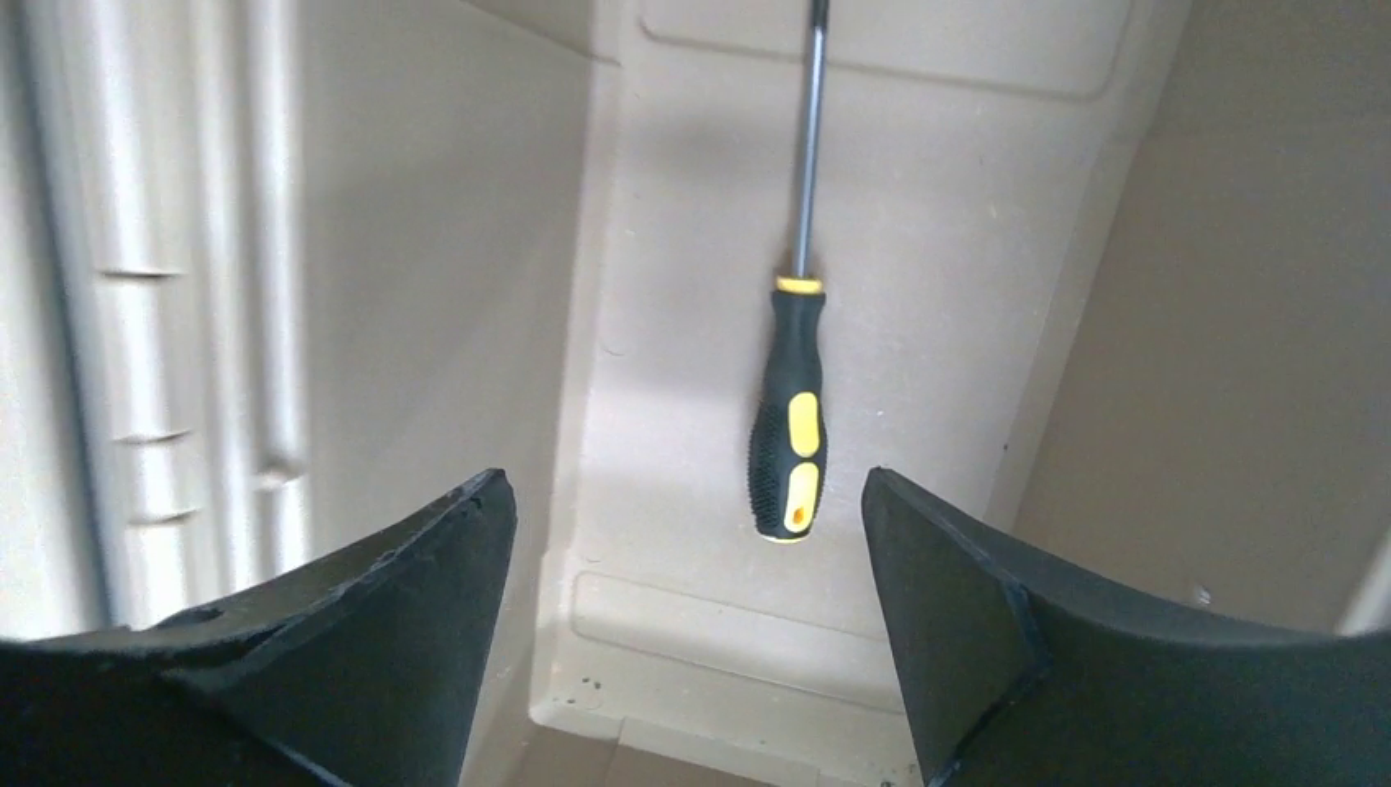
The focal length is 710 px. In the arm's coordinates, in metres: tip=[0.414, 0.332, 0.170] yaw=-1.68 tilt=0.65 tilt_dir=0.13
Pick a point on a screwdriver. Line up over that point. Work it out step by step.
Screwdriver: pixel (789, 422)
Going straight down, the gripper lands at: (758, 354)
Error right in the picture ≈ 0.013 m
Error up in the picture ≈ -0.022 m
Picture right, in the arm's axes = (cos(yaw), sin(yaw)) = (cos(-1.68), sin(-1.68)) = (-0.109, -0.994)
Picture up, in the arm's axes = (-sin(yaw), cos(yaw)) = (0.994, -0.109)
Move = error right × picture right + error up × picture up = 0.013 × (-0.109, -0.994) + (-0.022) × (0.994, -0.109) = (-0.023, -0.011) m
New position = tip + move = (0.414, 0.332) + (-0.023, -0.011) = (0.391, 0.321) m
Length of the move = √((-0.023)² + (-0.011)²) = 0.025 m
Lined up before the move (within 0.02 m)? 0.025 ≥ 0.02, so no
